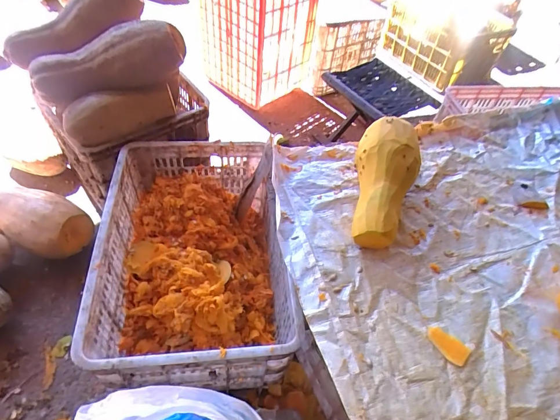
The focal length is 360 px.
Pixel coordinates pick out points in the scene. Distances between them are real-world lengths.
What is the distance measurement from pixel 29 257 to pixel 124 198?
0.393 m

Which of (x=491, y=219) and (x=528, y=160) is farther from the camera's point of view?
(x=528, y=160)

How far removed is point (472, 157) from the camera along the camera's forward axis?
82.0cm

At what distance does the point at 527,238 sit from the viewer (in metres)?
0.684

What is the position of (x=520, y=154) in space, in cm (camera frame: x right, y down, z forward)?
(55.7, -12.8, 84.1)

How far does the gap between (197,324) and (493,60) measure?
5.826ft

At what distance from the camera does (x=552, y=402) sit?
495mm

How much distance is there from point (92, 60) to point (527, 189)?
103.2 centimetres

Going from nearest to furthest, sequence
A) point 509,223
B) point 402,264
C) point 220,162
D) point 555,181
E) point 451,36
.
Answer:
point 402,264 → point 509,223 → point 555,181 → point 220,162 → point 451,36

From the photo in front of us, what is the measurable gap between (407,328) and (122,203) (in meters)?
0.641

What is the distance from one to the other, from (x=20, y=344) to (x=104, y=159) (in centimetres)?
48.0

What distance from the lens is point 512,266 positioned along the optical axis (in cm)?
63.8

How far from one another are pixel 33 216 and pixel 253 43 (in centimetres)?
90.8

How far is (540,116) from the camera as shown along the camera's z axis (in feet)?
3.057

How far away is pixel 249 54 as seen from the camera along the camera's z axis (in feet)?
4.705

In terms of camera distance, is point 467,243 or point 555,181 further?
point 555,181

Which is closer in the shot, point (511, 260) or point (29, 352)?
point (511, 260)

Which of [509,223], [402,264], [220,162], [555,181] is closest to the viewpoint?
[402,264]

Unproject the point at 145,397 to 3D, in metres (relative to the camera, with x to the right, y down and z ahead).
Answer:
(-0.163, 0.227, 0.442)

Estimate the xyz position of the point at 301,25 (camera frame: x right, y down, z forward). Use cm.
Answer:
(8.5, -71.9, 141.8)

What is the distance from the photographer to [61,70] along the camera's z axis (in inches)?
34.48

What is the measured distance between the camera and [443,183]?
29.99 inches

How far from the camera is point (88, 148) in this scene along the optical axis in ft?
2.895
